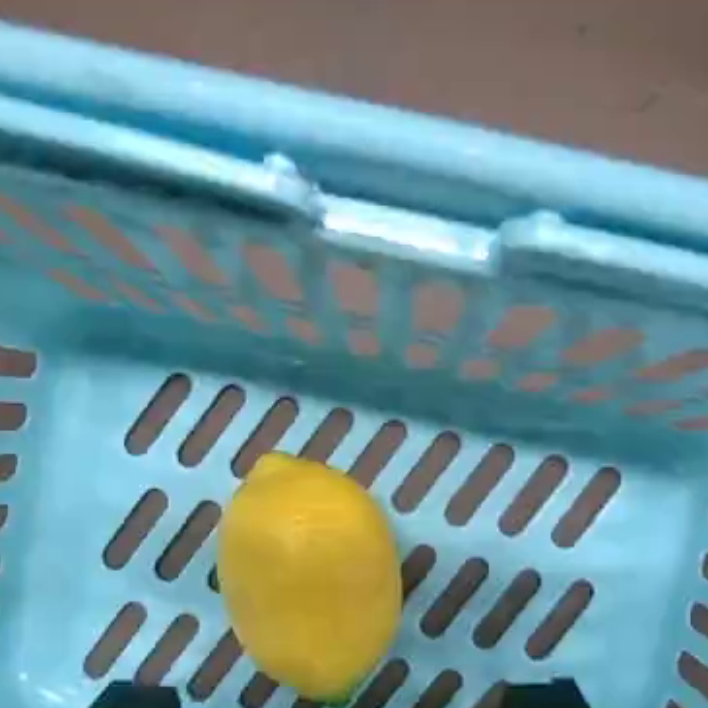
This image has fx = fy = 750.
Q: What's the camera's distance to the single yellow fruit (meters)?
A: 0.246 m.
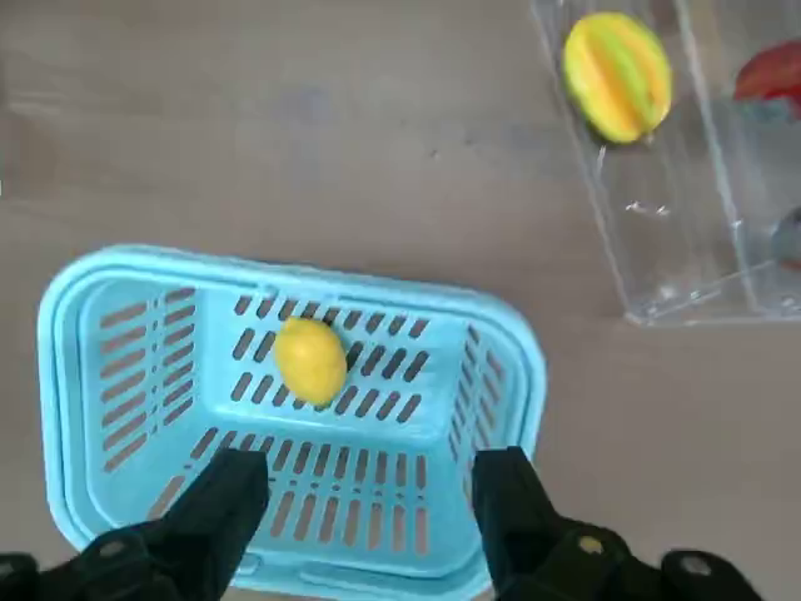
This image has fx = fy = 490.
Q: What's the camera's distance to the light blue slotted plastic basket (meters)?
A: 0.343 m.
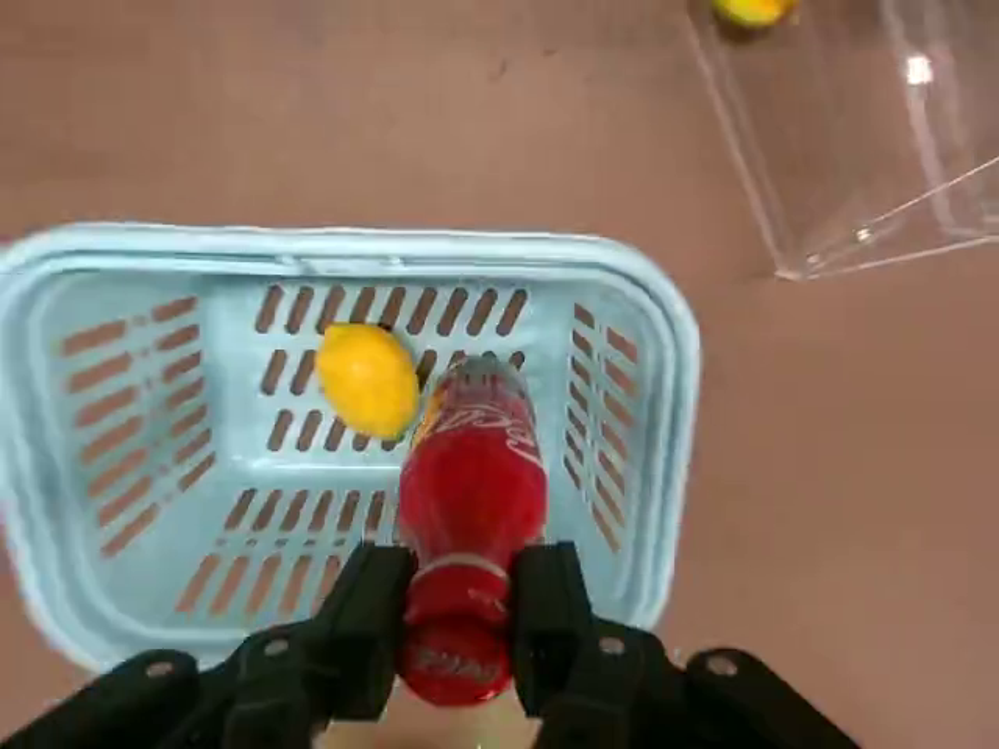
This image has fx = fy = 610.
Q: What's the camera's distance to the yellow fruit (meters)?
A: 0.396 m.
